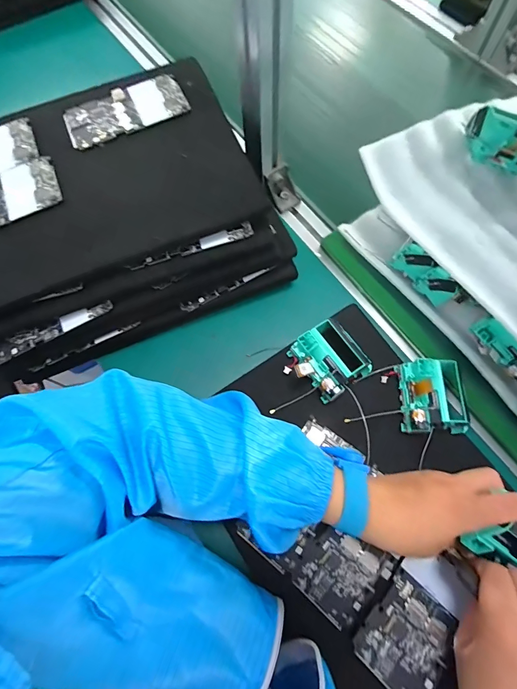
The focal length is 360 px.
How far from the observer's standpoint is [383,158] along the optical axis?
37.1 centimetres

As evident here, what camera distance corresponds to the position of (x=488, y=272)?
1.125 ft

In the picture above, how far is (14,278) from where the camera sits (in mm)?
328

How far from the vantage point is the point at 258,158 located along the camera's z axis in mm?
443

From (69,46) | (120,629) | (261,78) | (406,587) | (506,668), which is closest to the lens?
(120,629)

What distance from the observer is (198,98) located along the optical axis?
40.0 cm

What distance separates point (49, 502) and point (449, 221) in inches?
16.50

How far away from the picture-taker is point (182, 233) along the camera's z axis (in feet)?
1.154

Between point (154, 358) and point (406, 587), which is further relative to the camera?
point (154, 358)

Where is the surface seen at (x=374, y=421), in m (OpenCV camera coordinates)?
(0.119, 0.079, 0.367)

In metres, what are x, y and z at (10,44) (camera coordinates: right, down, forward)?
(-0.451, -0.547, 0.649)

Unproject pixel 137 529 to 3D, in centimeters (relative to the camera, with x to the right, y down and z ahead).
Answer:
(-8.7, 13.2, 25.5)

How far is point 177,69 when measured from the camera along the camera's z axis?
0.424 m

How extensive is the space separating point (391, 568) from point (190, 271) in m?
0.341

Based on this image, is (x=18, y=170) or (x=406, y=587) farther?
(x=18, y=170)

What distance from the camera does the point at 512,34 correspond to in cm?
54.2

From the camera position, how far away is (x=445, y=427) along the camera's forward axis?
35.8 centimetres

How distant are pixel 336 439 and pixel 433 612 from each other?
0.525ft

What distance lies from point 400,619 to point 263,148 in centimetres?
49.7

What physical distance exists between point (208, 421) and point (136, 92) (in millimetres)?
380

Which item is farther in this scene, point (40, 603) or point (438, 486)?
point (438, 486)

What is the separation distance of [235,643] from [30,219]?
15.78 inches

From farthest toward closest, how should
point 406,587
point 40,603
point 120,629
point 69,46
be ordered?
1. point 69,46
2. point 406,587
3. point 120,629
4. point 40,603
